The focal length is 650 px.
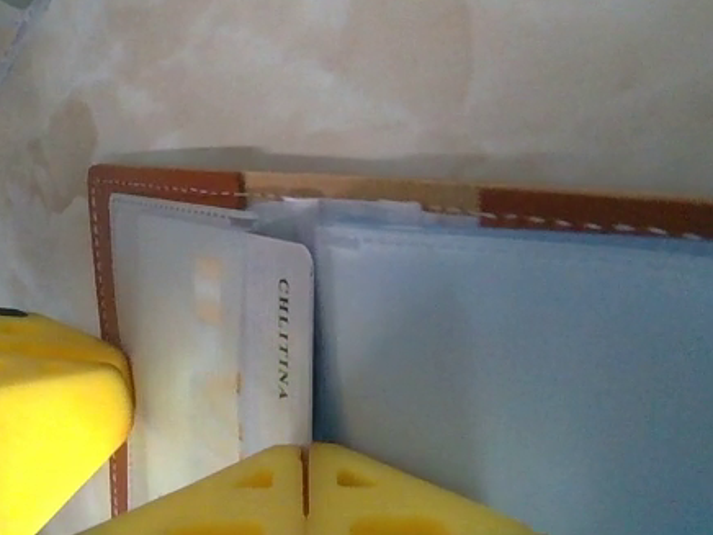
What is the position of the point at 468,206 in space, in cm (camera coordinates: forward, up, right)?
(8.1, 0.8, 1.4)

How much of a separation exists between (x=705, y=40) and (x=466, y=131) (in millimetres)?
27

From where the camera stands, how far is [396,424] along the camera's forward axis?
8.9 centimetres

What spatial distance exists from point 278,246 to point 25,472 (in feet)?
0.218

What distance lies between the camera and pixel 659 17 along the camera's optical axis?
0.214ft

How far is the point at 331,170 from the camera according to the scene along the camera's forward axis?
9.7 centimetres

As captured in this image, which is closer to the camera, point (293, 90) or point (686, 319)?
point (686, 319)

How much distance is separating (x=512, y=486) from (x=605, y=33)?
0.172ft

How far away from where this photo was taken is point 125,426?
131 mm

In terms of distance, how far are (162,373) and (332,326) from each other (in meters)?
0.044

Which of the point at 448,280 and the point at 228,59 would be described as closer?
the point at 448,280

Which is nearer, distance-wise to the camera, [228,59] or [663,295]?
[663,295]

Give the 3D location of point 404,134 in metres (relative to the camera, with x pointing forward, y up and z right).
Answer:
(0.087, 0.018, 0.006)

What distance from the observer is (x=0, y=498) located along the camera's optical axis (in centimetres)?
10.8

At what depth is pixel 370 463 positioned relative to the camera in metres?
0.084

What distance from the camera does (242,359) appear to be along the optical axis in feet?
0.322

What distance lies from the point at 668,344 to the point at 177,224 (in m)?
0.075

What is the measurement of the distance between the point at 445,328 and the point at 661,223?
1.09 inches

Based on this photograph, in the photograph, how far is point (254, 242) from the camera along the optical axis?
0.093 meters

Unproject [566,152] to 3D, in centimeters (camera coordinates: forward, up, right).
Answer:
(7.4, 1.3, 2.3)

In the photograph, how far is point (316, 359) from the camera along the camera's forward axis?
0.300 ft
